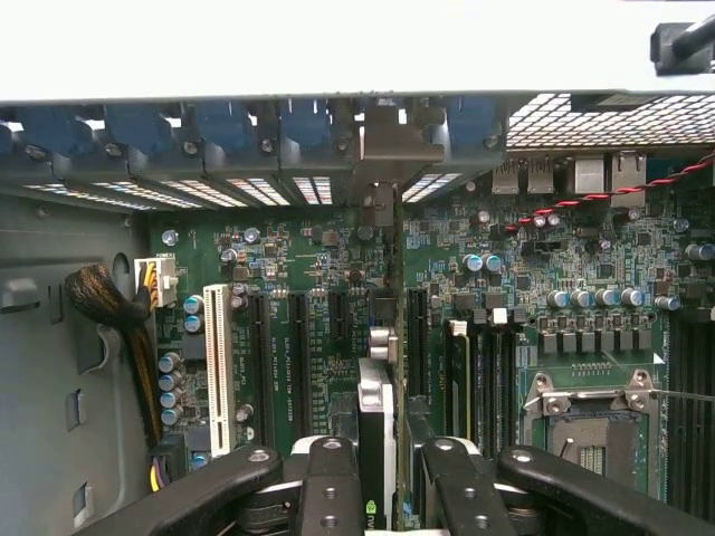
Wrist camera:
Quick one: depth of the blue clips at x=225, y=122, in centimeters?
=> 10.5 centimeters
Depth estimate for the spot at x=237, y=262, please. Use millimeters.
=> 226 millimeters
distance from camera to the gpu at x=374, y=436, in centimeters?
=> 13.2 centimeters
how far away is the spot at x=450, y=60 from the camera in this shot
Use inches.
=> 3.0 inches
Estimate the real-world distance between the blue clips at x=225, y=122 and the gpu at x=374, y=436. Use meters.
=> 0.096 meters
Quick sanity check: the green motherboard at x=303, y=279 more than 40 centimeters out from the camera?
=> no
